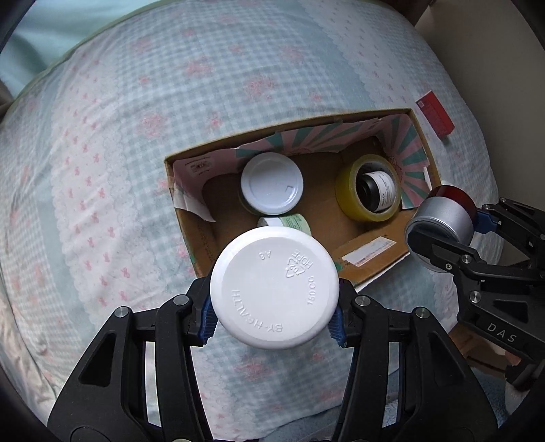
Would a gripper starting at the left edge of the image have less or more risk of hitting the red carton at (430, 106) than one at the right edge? less
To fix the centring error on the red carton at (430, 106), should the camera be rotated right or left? right
